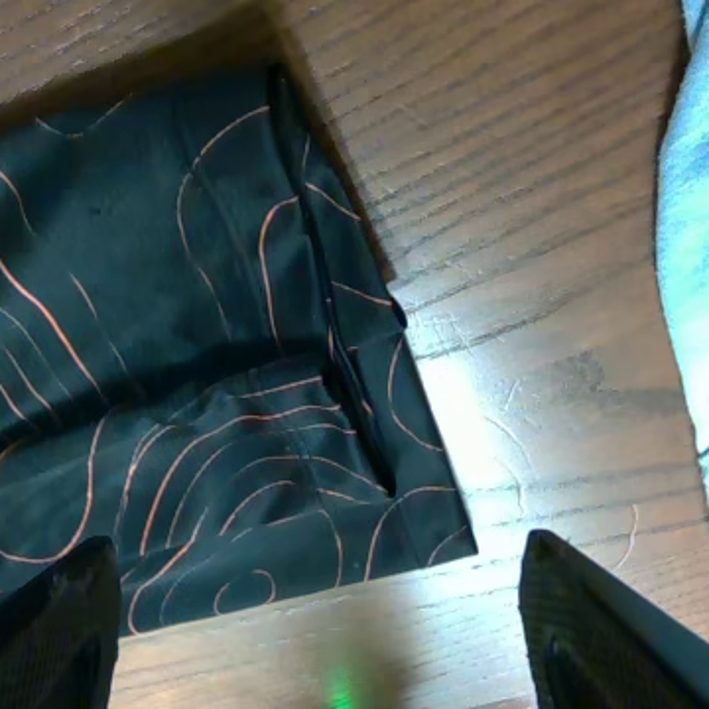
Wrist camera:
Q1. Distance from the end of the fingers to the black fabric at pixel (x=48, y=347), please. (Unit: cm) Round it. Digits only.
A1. 12

